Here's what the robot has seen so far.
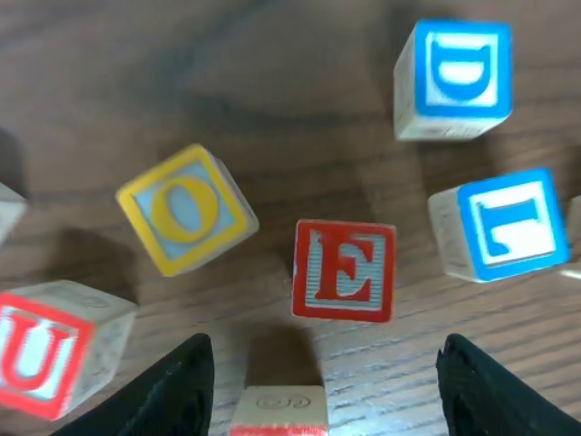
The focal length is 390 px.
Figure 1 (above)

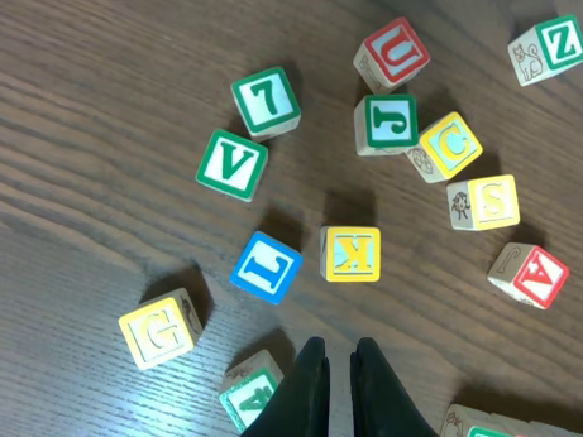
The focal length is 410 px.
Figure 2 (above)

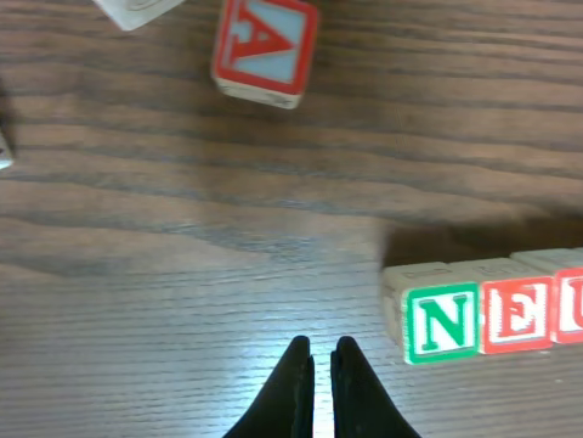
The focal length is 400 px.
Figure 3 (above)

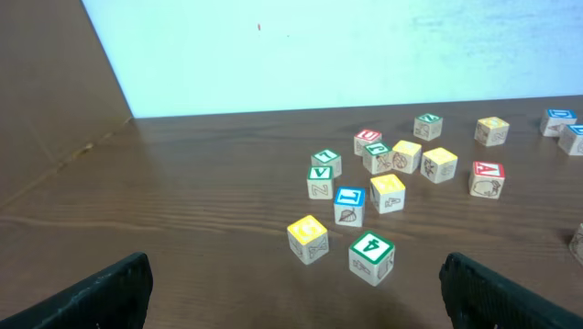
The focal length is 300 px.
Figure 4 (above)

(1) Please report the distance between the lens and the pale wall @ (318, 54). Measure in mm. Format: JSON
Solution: {"value_mm": 562}
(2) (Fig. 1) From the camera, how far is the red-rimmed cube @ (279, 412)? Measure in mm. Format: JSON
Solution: {"value_mm": 123}
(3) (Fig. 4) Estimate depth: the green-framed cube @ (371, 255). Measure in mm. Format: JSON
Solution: {"value_mm": 257}
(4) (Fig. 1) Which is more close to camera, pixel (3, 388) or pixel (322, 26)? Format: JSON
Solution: {"value": "pixel (3, 388)"}
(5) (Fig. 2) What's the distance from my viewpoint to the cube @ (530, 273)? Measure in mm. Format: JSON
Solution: {"value_mm": 231}
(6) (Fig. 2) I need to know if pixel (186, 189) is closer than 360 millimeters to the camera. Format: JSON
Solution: {"value": true}
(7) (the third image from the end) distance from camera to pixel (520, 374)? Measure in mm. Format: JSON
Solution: {"value_mm": 261}
